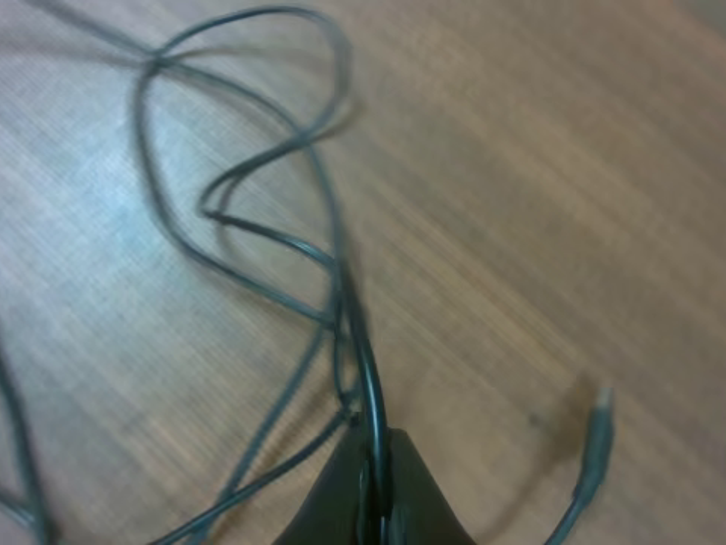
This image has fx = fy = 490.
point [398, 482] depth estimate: 69 millimeters.
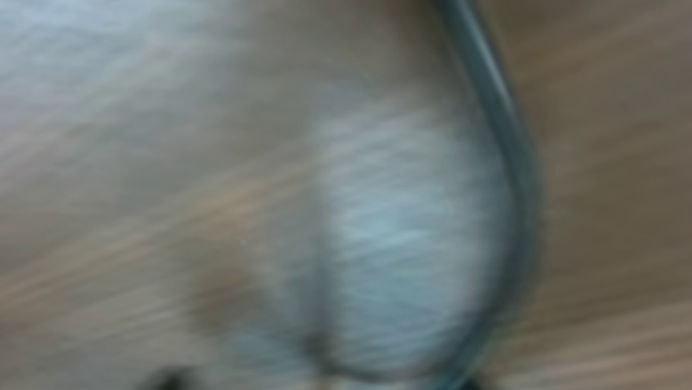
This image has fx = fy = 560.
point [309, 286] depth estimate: 84 millimeters.
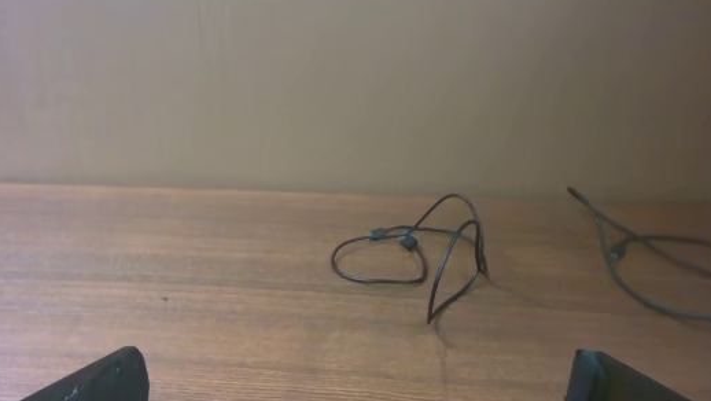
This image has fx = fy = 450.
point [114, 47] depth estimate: 578 millimeters.
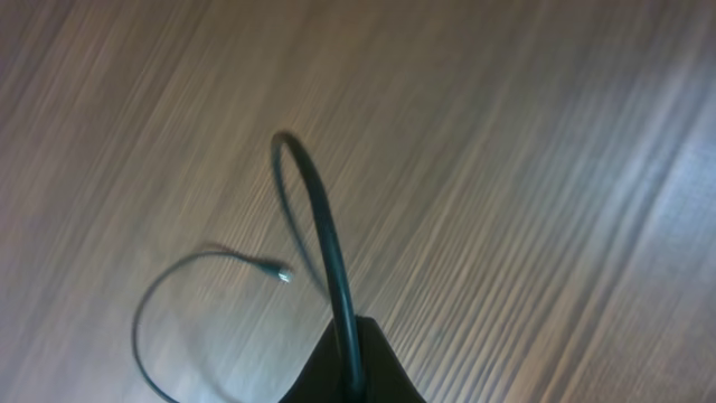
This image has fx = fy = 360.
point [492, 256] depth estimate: 283 millimeters.
